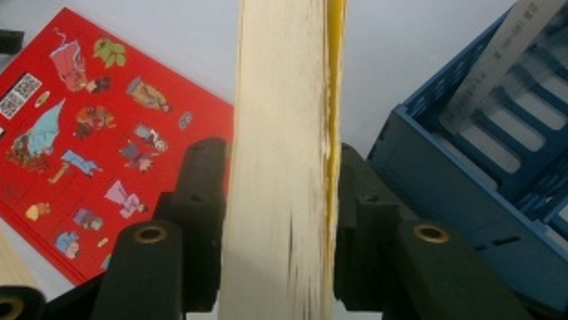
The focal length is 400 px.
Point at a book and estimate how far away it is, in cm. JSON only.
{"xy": [64, 147], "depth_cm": 32.2}
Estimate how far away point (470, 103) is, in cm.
24.9
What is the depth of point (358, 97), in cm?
31.0
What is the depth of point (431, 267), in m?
0.060
